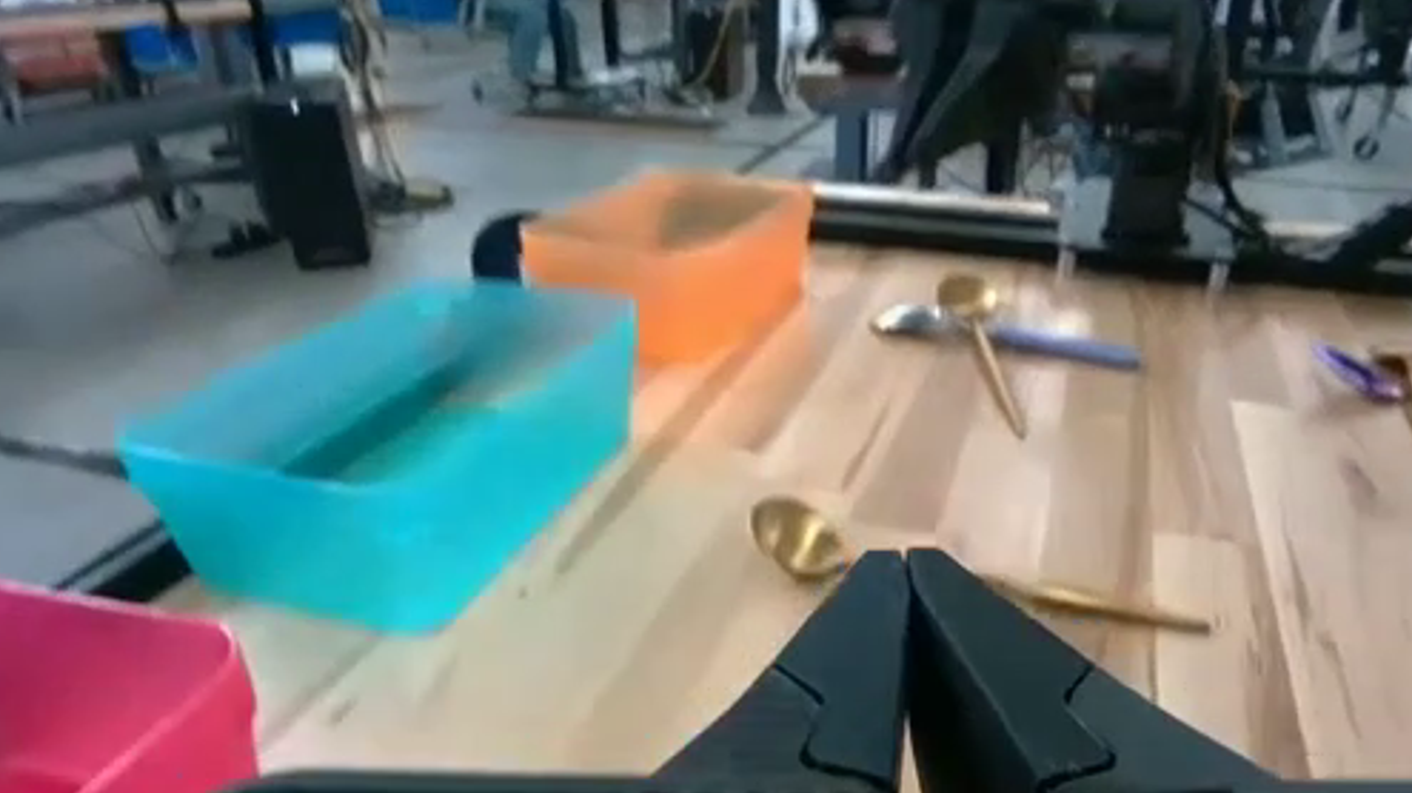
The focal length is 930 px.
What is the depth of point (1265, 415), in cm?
48.8
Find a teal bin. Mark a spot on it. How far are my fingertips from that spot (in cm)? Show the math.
Where the fingertips would meet: at (912, 595), depth: about 11.0 cm
Teal bin: at (375, 457), depth: about 43.4 cm
Forward = object depth - fingertip depth = 43.4 - 11.0 = 32.4 cm
Right of the fingertips: about -22.3 cm
Down from the fingertips: about -0.8 cm
Distance = sqrt(forward^2 + right^2 + down^2) = sqrt(32.4^2 + (-22.3)^2 + (-0.8)^2) = 39.3 cm
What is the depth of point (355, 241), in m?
3.38
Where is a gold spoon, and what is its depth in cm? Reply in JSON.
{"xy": [800, 540], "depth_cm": 36.2}
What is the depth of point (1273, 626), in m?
0.34
